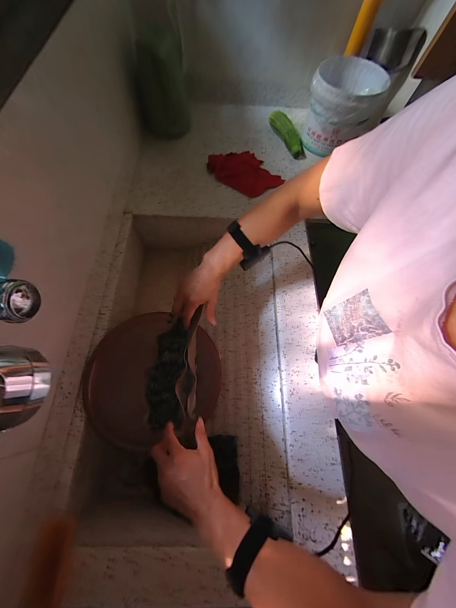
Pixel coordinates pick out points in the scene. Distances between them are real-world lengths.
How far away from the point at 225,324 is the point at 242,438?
29.5cm

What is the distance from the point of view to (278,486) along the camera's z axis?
46.0 centimetres

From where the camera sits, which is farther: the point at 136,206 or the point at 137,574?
the point at 136,206

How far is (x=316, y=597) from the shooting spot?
0.697ft

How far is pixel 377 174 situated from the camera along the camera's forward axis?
229 millimetres

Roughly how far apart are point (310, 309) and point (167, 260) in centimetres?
55.4

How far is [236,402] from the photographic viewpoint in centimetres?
56.0

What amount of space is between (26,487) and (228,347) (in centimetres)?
46.7

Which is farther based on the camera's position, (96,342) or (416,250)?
(96,342)

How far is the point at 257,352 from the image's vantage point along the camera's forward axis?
0.574 metres

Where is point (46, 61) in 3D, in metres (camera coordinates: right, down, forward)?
(-0.447, -0.598, 0.534)

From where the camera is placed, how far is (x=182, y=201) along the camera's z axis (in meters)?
0.686

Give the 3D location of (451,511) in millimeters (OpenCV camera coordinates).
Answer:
(181, 169, 176)

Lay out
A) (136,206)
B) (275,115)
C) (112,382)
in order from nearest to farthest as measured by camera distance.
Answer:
(112,382)
(136,206)
(275,115)

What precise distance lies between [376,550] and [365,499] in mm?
164

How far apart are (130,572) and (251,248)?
614 millimetres

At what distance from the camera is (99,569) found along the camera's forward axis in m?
0.378

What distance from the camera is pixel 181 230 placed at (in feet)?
2.403

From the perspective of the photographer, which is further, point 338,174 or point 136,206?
point 136,206

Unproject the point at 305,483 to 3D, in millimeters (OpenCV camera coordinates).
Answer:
(156, 360, 434)

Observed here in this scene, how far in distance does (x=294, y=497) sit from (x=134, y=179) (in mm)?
941

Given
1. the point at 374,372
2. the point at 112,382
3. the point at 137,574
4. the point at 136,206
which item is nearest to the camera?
the point at 374,372

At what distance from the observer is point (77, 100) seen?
2.052ft
